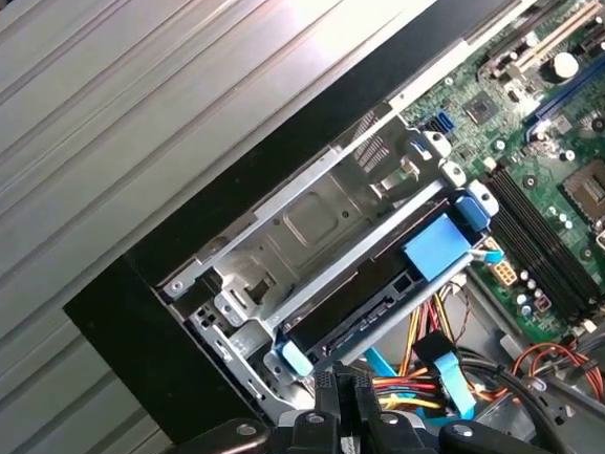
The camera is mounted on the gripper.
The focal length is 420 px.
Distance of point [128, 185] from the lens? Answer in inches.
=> approx. 14 in
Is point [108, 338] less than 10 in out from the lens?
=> yes
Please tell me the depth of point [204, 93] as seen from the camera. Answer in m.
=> approx. 0.35 m
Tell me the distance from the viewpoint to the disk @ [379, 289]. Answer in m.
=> approx. 0.19 m
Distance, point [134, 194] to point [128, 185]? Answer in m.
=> approx. 0.01 m
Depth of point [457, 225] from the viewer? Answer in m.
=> approx. 0.19 m
